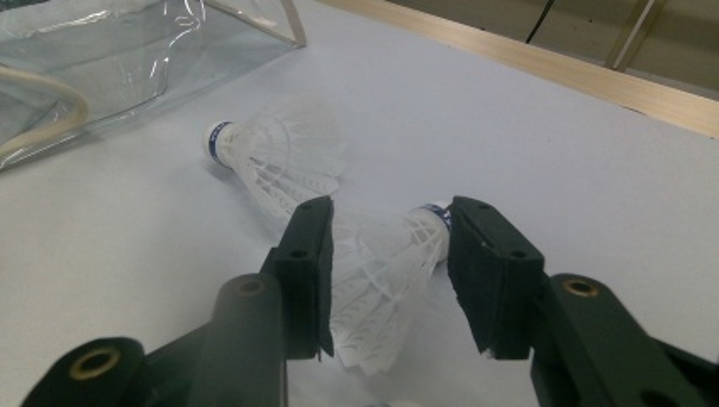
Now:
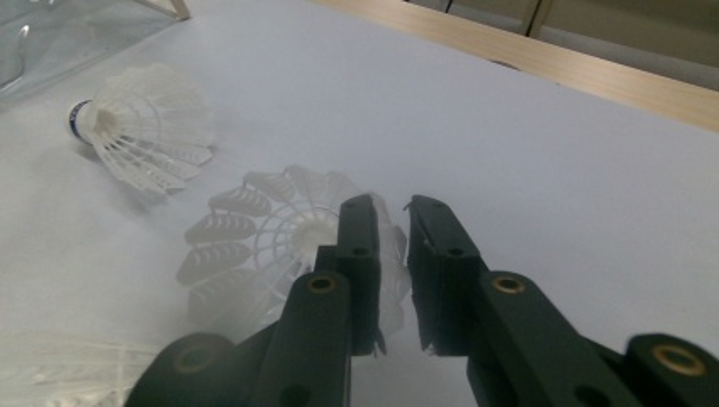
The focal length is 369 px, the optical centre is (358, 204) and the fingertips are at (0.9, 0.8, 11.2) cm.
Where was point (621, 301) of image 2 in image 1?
out of view
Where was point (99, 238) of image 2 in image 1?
[231, 262]
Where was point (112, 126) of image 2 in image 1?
[246, 148]
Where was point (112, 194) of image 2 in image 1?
[242, 217]
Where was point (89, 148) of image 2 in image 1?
[220, 168]
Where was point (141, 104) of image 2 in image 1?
[277, 129]
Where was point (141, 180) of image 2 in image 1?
[274, 206]
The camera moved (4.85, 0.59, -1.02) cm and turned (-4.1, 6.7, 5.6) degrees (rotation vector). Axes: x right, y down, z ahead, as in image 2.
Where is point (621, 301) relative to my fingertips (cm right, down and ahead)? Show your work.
In image 1: out of view, so can't triangulate
Depth ≈ 16.5 cm
Right of the camera ≈ 11.9 cm
Down from the camera ≈ 4.4 cm
Offset = (right, down, depth) - fingertips = (11.9, 4.4, 16.5) - (0.9, 0.8, 11.2) = (11.0, 3.6, 5.3) cm
Would the fingertips close on that exact spot? no
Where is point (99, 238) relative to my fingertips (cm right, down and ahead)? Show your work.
In image 1: (231, 262)
Lens distortion: small
Without the rotation = (231, 262) rotated by (4.1, -6.7, -5.6) degrees = (187, 252)
Disparity in x = 187 - 99 = 88 px
Pixels from centre = 187 - 358 = -171 px
Depth = (focal length · move right - pixels from centre · move ahead) / disparity = (369 · 4.85 - (-171) · (-1.02)) / 88 = (1789.65 - 174.42) / 88 = 1615.23 / 88 = 18.4 cm
Right of the camera = (x - centre x) · depth / focal length = (99 - 358) · 18.4 / 369 = -12.9 cm
Down from the camera = (y - centre y) · depth / focal length = (238 - 204) · 18.4 / 369 = 1.7 cm
Offset = (right, down, depth) - fingertips = (-12.9, 1.7, 18.4) - (0.9, 0.8, 11.2) = (-13.8, 0.9, 7.2) cm
Would the fingertips close on that exact spot? no
